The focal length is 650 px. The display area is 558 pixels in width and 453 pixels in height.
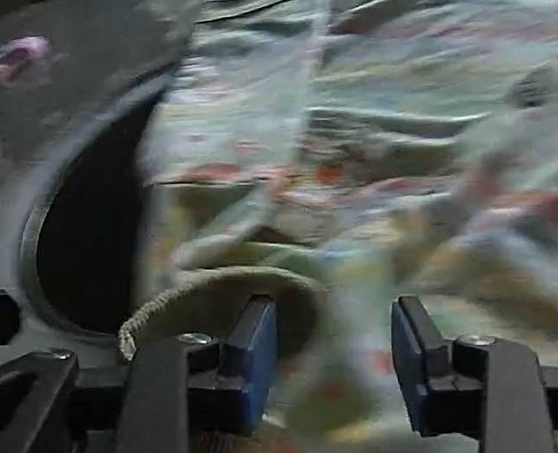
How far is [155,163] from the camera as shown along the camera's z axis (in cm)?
35.6

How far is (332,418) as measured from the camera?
0.19 m

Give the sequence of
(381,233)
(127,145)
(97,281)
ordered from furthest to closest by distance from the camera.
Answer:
(127,145) > (97,281) > (381,233)

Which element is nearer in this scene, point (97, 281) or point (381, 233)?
point (381, 233)

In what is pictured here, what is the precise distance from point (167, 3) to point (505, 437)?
0.58 meters

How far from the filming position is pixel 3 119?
0.52m

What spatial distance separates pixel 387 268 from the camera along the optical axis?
0.770ft

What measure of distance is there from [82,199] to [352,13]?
21.7 centimetres

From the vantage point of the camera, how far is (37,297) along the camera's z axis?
0.31m

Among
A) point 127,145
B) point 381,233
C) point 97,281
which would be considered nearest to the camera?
point 381,233

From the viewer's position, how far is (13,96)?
1.824 feet

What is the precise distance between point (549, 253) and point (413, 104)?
0.425 feet

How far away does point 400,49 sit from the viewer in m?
0.36

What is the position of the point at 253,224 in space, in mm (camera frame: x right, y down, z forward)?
(-11, -1, 277)

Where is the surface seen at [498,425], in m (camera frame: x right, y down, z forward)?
(0.026, 0.024, 0.072)

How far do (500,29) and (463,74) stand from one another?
51 mm

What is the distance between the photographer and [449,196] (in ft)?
0.82

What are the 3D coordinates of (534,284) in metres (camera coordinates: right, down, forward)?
(0.084, 0.021, 0.202)

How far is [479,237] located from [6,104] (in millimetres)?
463

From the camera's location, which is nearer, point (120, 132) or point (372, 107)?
point (372, 107)

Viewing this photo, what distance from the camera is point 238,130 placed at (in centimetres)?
35.4

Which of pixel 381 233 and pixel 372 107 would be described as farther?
pixel 372 107

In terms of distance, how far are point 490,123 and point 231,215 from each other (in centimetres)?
12.2
